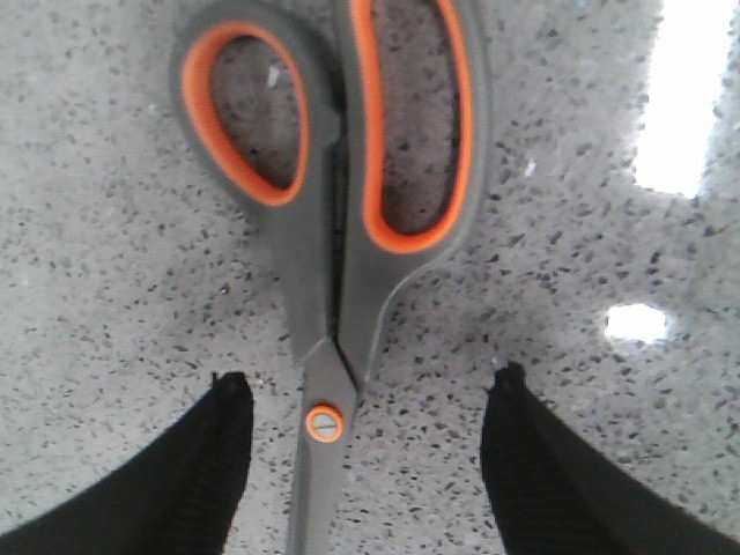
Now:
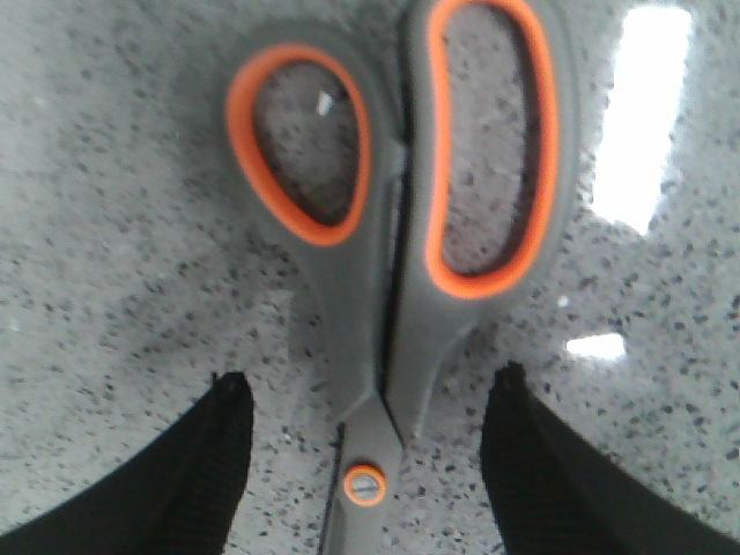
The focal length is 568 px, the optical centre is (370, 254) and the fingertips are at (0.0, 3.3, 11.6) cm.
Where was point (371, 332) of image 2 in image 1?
[323, 285]
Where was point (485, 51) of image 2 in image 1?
[411, 24]
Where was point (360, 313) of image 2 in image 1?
[310, 267]
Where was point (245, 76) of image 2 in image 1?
[197, 52]
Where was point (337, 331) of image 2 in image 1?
[291, 283]
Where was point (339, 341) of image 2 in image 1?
[294, 293]
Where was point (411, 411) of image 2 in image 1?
[361, 357]
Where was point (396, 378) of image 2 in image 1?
[345, 327]
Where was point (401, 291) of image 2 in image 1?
[345, 246]
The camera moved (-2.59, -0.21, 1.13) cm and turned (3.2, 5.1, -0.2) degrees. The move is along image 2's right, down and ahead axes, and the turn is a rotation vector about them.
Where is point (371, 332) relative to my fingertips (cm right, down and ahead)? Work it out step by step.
In image 1: (323, 285)
Lens distortion: small
Without the rotation = (323, 285) rotated by (-3.2, -5.1, 0.2) degrees = (271, 317)
Shift in x = 271 − 371 = -100 px
Pixels from centre = 271 − 370 = -99 px
Depth = (focal length × move right − pixels from centre × move ahead) / shift = (568 × (-2.59) − (-99) × 1.13) / (-100) = (-1471.12 − (-111.87)) / (-100) = -1359.25 / (-100) = 13.6 cm
Right of the camera = (x − centre x) × depth / focal length = (371 − 370) × 13.6 / 568 = 0.0 cm
Down from the camera = (y − centre y) × depth / focal length = (332 − 254) × 13.6 / 568 = 1.9 cm
From the fingertips = (right, down, depth) − fingertips = (0.0, 1.9, 13.6) − (0.0, 3.3, 11.6) = (0.0, -1.4, 2.0) cm
Is that point where the fingertips would close? no
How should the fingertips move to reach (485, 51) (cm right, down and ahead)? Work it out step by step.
In image 1: (411, 24)
Lens distortion: small
Without the rotation = (411, 24) rotated by (-3.2, -5.1, 0.2) degrees = (361, 61)
Shift in x = 361 − 485 = -124 px
Pixels from centre = 361 − 370 = -9 px
Depth = (focal length × move right − pixels from centre × move ahead) / shift = (568 × (-2.59) − (-9) × 1.13) / (-124) = (-1471.12 − (-10.17)) / (-124) = -1460.95 / (-124) = 11.8 cm
Right of the camera = (x − centre x) × depth / focal length = (485 − 370) × 11.8 / 568 = 2.4 cm
Down from the camera = (y − centre y) × depth / focal length = (51 − 254) × 11.8 / 568 = -4.2 cm
From the fingertips = (right, down, depth) − fingertips = (2.4, -4.2, 11.8) − (0.0, 3.3, 11.6) = (2.4, -7.5, 0.2) cm
Is that point where the fingertips would close? no
